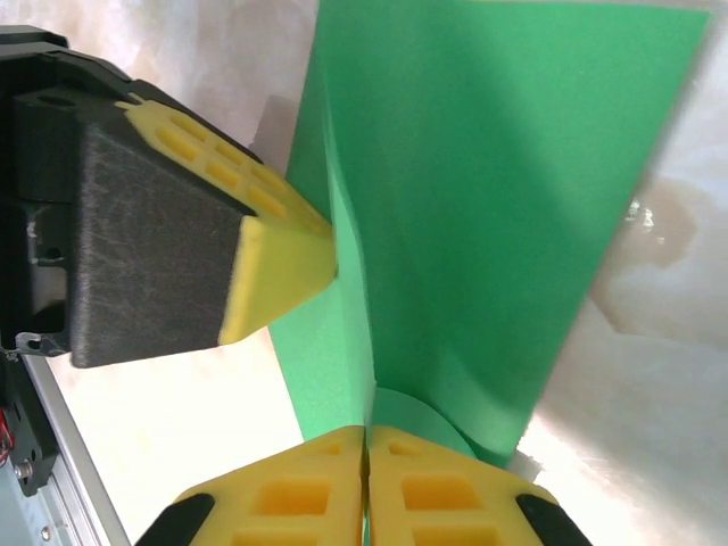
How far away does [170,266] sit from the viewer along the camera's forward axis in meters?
0.094

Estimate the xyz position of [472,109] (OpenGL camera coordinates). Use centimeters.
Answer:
(2.5, 3.9, -10.4)

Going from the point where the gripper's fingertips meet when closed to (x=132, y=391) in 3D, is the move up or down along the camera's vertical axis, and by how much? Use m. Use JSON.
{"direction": "down", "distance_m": 0.022}

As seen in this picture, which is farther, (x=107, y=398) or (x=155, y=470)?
(x=107, y=398)

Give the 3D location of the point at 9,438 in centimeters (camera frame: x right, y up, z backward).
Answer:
(-25.8, -11.7, -32.2)

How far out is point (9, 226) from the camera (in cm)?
8.9

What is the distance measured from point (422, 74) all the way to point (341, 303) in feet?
0.217

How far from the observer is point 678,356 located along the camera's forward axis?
0.281ft

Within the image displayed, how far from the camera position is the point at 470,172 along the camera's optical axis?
0.348 ft

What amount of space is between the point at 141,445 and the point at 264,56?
193 mm

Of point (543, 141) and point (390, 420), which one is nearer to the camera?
point (543, 141)

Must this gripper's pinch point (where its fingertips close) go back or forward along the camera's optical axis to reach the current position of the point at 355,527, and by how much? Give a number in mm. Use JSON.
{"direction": "back", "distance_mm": 36}

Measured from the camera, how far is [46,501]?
0.320m

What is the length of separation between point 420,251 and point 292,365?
63 millimetres

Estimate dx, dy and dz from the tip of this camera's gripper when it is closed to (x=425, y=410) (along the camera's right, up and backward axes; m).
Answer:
(0.016, 0.000, -0.026)

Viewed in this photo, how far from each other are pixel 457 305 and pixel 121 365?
19.1cm

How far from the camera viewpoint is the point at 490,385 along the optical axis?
109 millimetres

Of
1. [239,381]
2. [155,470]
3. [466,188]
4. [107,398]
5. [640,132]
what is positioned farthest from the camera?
[107,398]

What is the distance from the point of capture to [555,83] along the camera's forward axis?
93mm

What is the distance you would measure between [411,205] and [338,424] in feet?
0.237

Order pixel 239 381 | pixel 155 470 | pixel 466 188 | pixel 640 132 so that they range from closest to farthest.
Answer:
pixel 640 132 → pixel 466 188 → pixel 239 381 → pixel 155 470

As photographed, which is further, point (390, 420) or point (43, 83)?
point (390, 420)

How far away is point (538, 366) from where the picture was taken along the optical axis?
10.2 cm

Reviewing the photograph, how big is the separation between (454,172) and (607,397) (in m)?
0.061

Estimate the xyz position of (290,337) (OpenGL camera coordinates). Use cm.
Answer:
(-2.5, -2.0, -14.9)

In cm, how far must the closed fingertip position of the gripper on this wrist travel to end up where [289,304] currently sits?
4.3

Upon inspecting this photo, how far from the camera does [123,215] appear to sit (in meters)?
0.087
